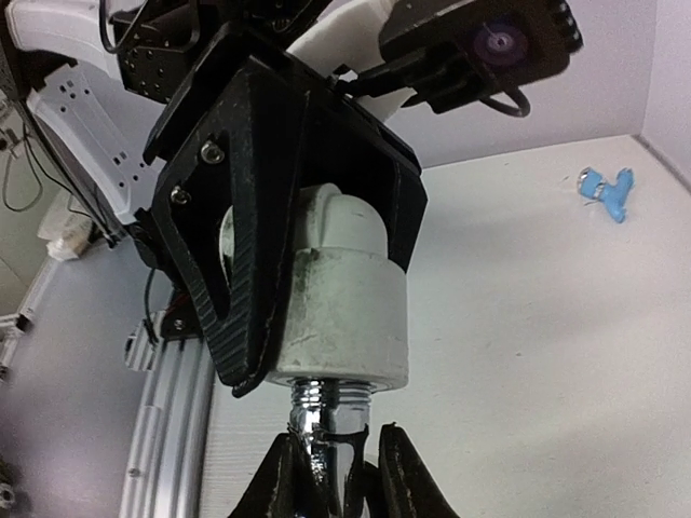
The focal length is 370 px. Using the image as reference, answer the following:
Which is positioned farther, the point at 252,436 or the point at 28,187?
the point at 28,187

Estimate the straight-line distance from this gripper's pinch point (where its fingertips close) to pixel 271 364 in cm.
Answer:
3.6

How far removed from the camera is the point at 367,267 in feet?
0.289

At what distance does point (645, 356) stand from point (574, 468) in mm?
139

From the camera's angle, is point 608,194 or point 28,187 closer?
point 608,194

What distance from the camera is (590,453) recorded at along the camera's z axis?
0.788ft

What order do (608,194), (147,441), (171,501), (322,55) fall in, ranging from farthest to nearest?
(608,194)
(147,441)
(171,501)
(322,55)

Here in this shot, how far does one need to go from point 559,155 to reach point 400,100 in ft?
1.691

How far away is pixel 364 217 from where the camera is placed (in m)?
0.095

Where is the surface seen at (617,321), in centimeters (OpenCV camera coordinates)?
(29.4, 6.5, 31.2)

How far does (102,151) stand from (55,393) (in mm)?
385

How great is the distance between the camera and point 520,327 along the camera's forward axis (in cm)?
34.6

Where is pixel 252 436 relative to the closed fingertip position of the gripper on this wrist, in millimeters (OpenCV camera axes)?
(-89, 128, 248)

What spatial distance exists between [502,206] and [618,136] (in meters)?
0.314

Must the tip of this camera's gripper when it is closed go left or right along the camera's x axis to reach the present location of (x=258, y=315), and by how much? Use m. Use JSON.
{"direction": "left", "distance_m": 0.019}

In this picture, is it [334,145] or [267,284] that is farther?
[334,145]

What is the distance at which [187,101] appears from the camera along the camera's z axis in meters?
0.108

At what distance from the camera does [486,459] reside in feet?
0.889

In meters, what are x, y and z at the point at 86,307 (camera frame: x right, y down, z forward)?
(-0.447, 0.084, 0.557)

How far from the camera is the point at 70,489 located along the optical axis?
1.051 ft

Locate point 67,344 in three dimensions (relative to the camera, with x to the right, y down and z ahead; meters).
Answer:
(-0.455, 0.143, 0.502)

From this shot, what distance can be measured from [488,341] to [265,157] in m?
0.329

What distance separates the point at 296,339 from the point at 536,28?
9.9cm

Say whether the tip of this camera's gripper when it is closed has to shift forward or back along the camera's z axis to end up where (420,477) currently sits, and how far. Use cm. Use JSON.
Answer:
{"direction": "back", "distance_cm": 2.8}

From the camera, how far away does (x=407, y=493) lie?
6.1cm

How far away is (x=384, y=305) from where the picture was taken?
0.088 m

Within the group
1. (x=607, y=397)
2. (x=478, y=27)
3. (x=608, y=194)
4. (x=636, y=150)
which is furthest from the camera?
(x=636, y=150)
